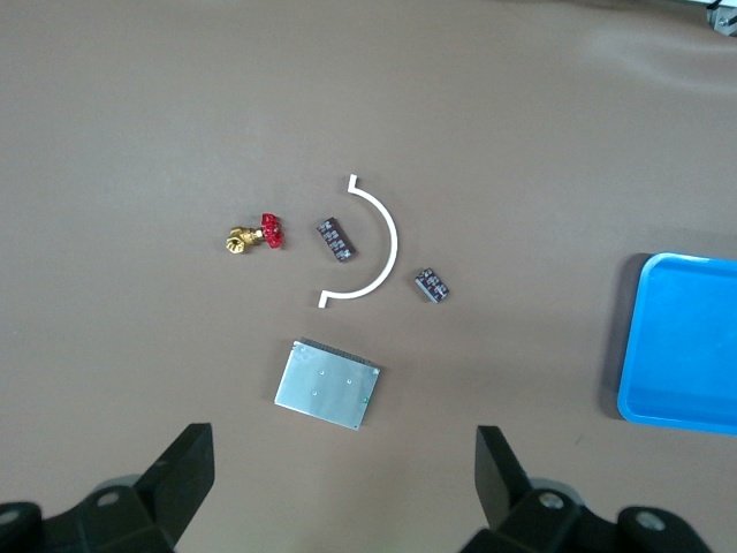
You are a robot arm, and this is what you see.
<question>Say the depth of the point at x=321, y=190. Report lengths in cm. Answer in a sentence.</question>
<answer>The camera sees the point at x=321, y=190 at a depth of 66.2 centimetres.</answer>
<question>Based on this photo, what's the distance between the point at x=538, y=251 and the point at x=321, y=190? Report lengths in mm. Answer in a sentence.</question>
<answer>The Euclidean distance from the point at x=538, y=251 to the point at x=321, y=190 measures 340 millimetres.</answer>
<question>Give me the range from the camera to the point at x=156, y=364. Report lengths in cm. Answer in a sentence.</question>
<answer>Looking through the camera, the point at x=156, y=364 is about 67.6 centimetres away.</answer>
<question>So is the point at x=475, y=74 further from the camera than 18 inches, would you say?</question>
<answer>yes</answer>
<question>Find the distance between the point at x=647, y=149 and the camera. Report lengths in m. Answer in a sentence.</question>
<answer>Measured from the camera, the point at x=647, y=149 is 0.672 metres away.</answer>
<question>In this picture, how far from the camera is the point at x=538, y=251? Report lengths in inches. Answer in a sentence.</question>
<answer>The camera sees the point at x=538, y=251 at a depth of 26.8 inches.</answer>
